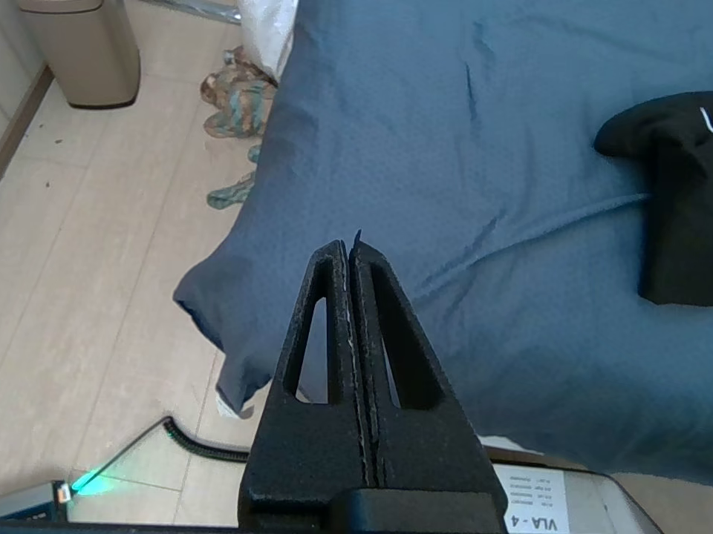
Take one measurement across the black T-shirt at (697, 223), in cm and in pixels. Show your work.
Actual size ~ 19.2 cm
Edge pixels: (684, 93), (706, 305)
Apparent size = sqrt((706 - 684)**2 + (305 - 93)**2) = 213 px
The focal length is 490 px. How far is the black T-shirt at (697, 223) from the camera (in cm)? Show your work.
Distance from the camera = focal length * actual size / apparent size = 490 * 19.2 / 213 = 44.2 cm
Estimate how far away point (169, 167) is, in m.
1.182
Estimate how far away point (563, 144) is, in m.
0.463
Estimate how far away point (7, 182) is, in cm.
113.6
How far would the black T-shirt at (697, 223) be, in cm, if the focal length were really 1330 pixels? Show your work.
Distance from the camera = focal length * actual size / apparent size = 1330 * 19.2 / 213 = 119.9 cm
